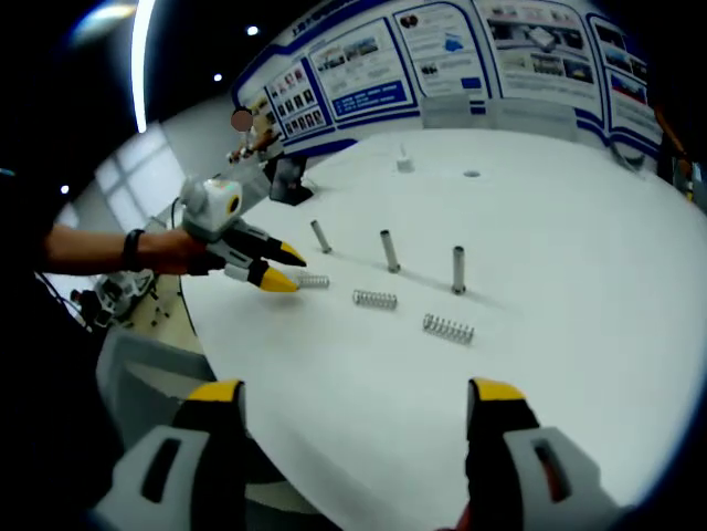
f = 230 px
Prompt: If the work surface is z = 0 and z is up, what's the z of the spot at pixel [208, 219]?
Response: ~15.5 centimetres

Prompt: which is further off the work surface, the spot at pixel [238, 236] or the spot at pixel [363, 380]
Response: The spot at pixel [238, 236]

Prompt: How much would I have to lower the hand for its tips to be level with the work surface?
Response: ~7.6 centimetres

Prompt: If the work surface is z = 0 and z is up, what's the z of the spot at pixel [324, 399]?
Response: ~0.0 centimetres

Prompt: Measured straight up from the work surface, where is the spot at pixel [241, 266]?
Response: ~8.4 centimetres

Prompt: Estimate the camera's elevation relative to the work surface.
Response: ~20.1 centimetres

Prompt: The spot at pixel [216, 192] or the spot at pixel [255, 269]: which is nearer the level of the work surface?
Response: The spot at pixel [255, 269]

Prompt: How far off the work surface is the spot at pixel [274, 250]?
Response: ~5.8 centimetres

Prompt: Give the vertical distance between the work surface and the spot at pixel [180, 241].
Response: ~15.0 centimetres

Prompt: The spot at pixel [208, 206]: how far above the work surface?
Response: ~16.9 centimetres

